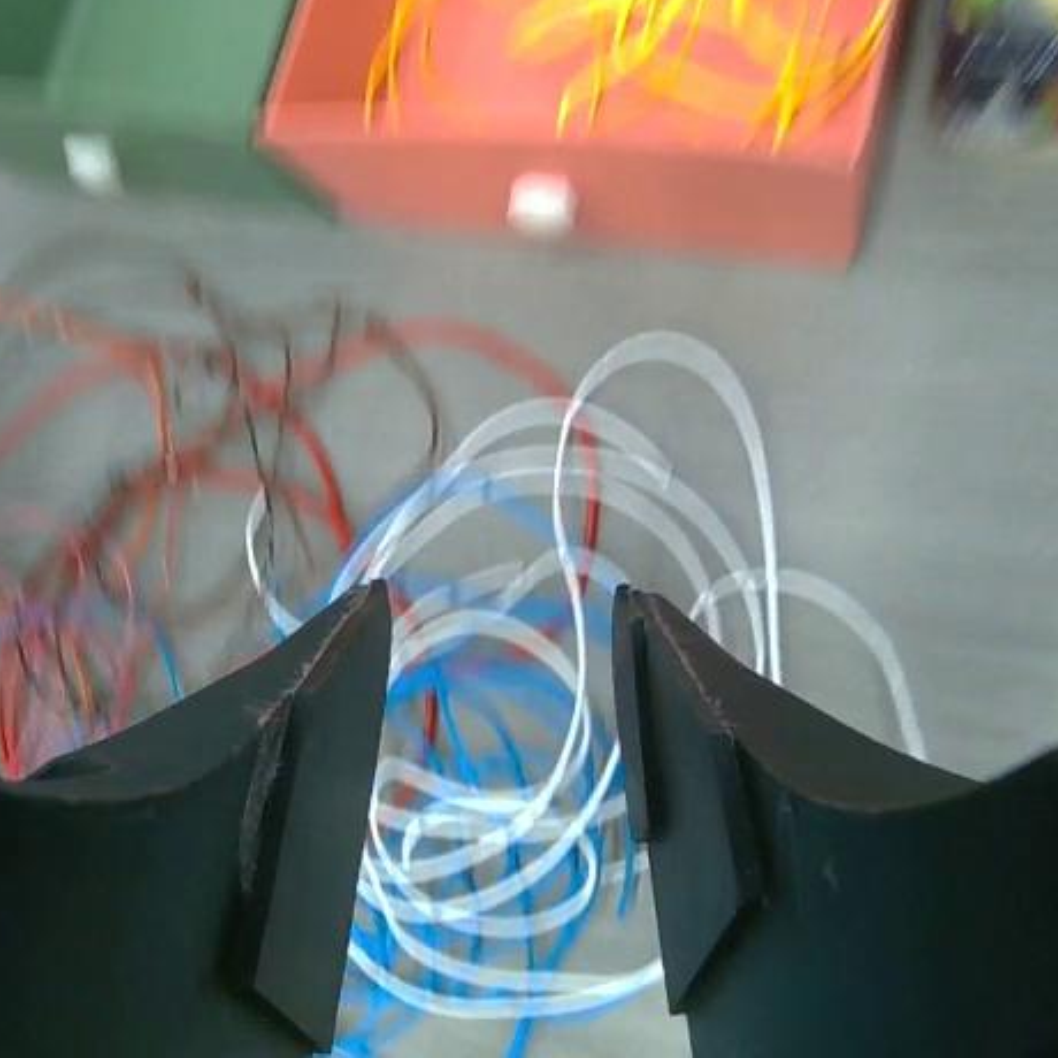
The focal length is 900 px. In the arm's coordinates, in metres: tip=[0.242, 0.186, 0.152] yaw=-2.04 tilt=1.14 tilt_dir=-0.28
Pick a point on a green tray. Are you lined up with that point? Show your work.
Green tray: at (109, 74)
Going straight down, the gripper lands at: (677, 660)
Gap right in the picture ≈ -0.246 m
Gap up in the picture ≈ 0.266 m
Picture right, in the arm's axes = (cos(yaw), sin(yaw)) = (cos(-2.04), sin(-2.04)) = (-0.452, -0.892)
Picture up, in the arm's axes = (-sin(yaw), cos(yaw)) = (0.892, -0.452)
Move = gap right × picture right + gap up × picture up = -0.246 × (-0.452, -0.892) + 0.266 × (0.892, -0.452) = (0.348, 0.099) m
New position = tip + move = (0.242, 0.186) + (0.348, 0.099) = (0.590, 0.285) m
Distance to move = √(0.348² + 0.099²) = 0.362 m
Lined up (within 0.02 m)? 0.362 ≥ 0.02, so no
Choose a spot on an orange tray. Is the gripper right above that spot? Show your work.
Orange tray: at (440, 159)
Going straight down, the gripper lands at: (677, 660)
Gap right in the picture ≈ -0.055 m
Gap up in the picture ≈ 0.148 m
Picture right, in the arm's axes = (cos(yaw), sin(yaw)) = (cos(-2.04), sin(-2.04)) = (-0.452, -0.892)
Picture up, in the arm's axes = (-sin(yaw), cos(yaw)) = (0.892, -0.452)
Move = gap right × picture right + gap up × picture up = -0.055 × (-0.452, -0.892) + 0.148 × (0.892, -0.452) = (0.157, -0.018) m
New position = tip + move = (0.242, 0.186) + (0.157, -0.018) = (0.399, 0.168) m
Distance to move = √(0.157² + (-0.018)²) = 0.158 m
Lined up (within 0.02 m)? 0.158 ≥ 0.02, so no
